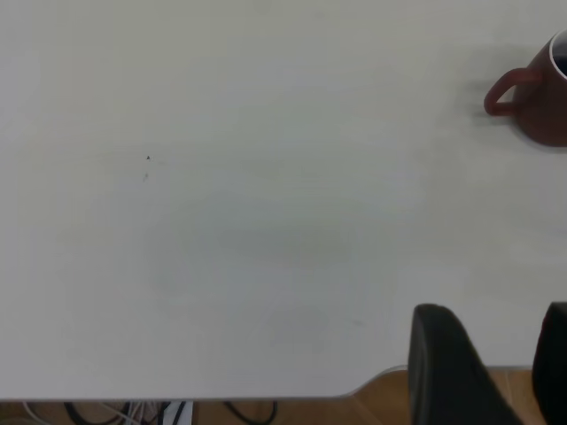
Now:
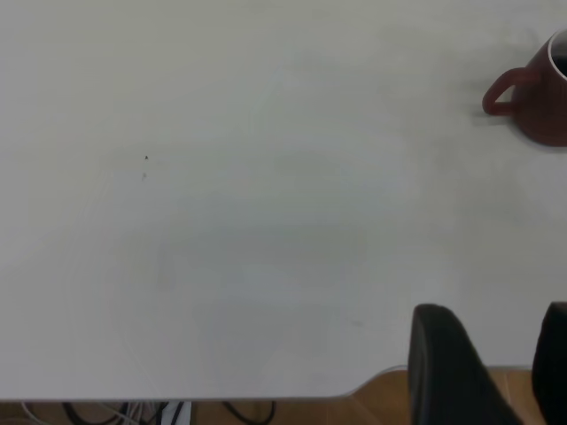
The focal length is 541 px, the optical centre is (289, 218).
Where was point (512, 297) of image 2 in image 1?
[513, 297]
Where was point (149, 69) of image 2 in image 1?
[150, 70]
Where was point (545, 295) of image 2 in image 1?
[544, 297]
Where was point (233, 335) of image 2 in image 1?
[234, 335]
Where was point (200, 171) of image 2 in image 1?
[201, 171]
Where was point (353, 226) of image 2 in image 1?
[354, 226]
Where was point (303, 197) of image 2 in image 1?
[304, 197]
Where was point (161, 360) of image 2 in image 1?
[162, 360]
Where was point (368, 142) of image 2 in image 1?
[370, 143]
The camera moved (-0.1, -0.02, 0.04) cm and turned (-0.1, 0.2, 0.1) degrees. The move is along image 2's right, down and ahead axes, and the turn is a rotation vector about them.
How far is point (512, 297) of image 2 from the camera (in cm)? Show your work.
Same point in image 1: (513, 297)
Lens distortion: small
With the camera's turn undone = (513, 297) rotated by (0.1, -0.2, -0.1) degrees = (511, 296)
Shift in x = 511 - 512 = -1 px, too small to triangulate
Depth ≈ 49.6 cm
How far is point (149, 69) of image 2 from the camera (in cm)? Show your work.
Same point in image 1: (150, 70)
Lens distortion: small
With the camera's turn undone = (150, 70) rotated by (0.1, -0.2, -0.1) degrees = (148, 69)
Shift in x = 148 - 149 = -1 px, too small to triangulate
Depth ≈ 61.4 cm
